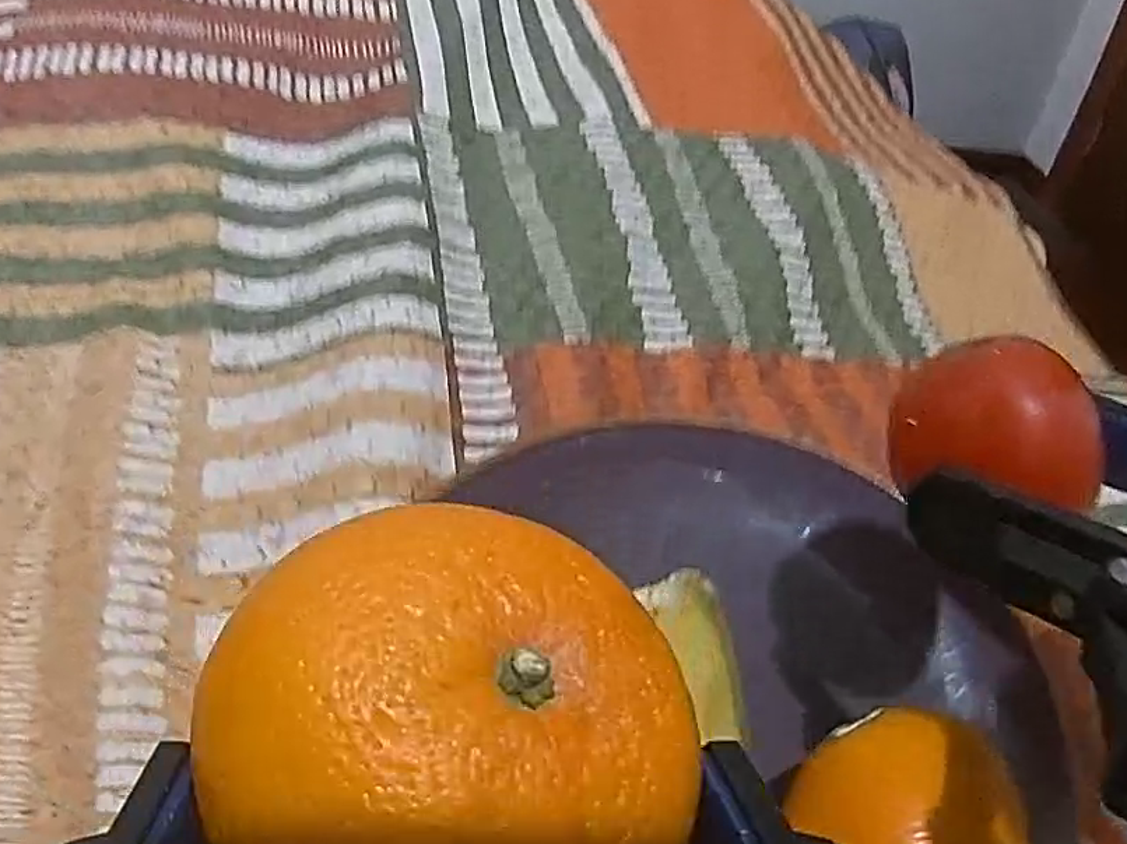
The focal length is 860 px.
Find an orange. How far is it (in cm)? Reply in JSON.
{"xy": [448, 745], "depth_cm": 9.4}
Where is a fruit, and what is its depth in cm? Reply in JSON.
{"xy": [999, 411], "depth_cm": 12.7}
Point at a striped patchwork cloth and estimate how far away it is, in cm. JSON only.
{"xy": [153, 260], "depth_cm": 26.3}
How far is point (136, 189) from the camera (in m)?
0.27
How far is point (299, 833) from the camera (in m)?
0.09
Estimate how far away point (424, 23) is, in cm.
34.9
